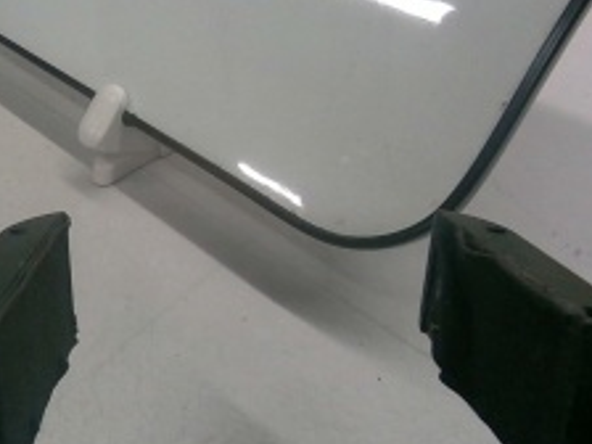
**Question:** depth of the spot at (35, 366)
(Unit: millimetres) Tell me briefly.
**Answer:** In camera coordinates, the spot at (35, 366) has a depth of 76 millimetres.

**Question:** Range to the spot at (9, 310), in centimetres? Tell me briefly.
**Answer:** The distance from the camera to the spot at (9, 310) is 6.7 centimetres.

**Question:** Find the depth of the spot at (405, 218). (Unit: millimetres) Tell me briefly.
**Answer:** The spot at (405, 218) lies at roughly 156 millimetres from the camera.

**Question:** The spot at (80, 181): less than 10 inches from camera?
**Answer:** yes

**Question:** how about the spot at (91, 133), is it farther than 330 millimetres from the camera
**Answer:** no

